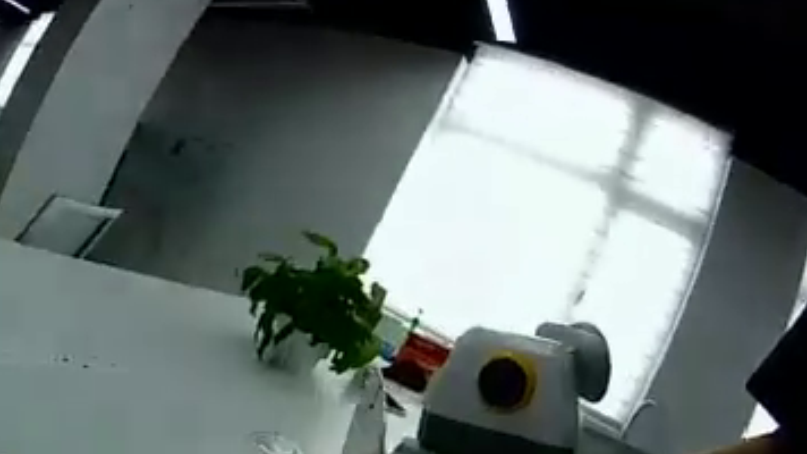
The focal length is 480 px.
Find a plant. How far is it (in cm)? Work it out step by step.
Pixel: (325, 305)
Opposite edges: (243, 291), (382, 309)
Apparent size = sqrt((382 - 243)^2 + (309 - 291)^2) = 140 px
Actual size ≈ 36.4 cm
Depth = focal length * actual size / apparent size = 480 * 36.4 / 140 = 124.8 cm
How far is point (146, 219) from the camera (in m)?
3.451
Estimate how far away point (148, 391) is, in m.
0.690
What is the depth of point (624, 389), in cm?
226.5
